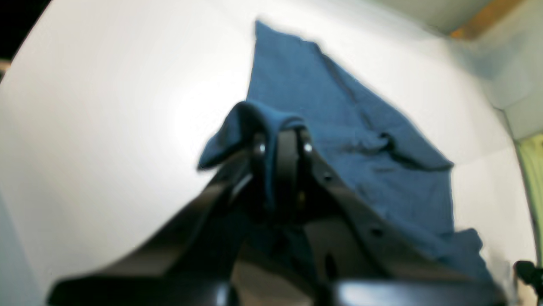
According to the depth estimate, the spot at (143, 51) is 35.4 cm from the camera.
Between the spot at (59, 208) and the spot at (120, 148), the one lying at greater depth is the spot at (120, 148).
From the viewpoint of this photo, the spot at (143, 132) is 30.6 cm away.
